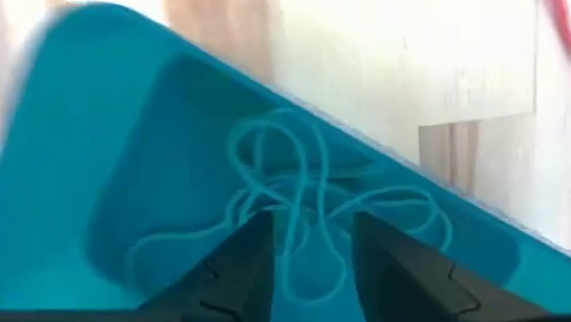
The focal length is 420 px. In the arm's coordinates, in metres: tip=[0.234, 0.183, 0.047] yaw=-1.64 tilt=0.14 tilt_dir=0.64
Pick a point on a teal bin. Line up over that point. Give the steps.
Teal bin: at (92, 164)
Going straight down, the gripper lands at: (314, 165)
Offset right in the picture ≈ -0.085 m
Offset up in the picture ≈ 0.001 m
Picture right, in the arm's axes = (cos(yaw), sin(yaw)) = (cos(-1.64), sin(-1.64)) = (-0.069, -0.998)
Picture up, in the arm's axes = (-sin(yaw), cos(yaw)) = (0.998, -0.069)
Move = offset right * picture right + offset up * picture up = -0.085 * (-0.069, -0.998) + 0.001 * (0.998, -0.069) = (0.007, 0.085) m
New position = tip + move = (0.234, 0.183) + (0.007, 0.085) = (0.241, 0.268) m
Distance to move = sqrt(0.007^2 + 0.085^2) = 0.085 m
Already lined up (within 0.02 m)? 0.085 >= 0.02, so no
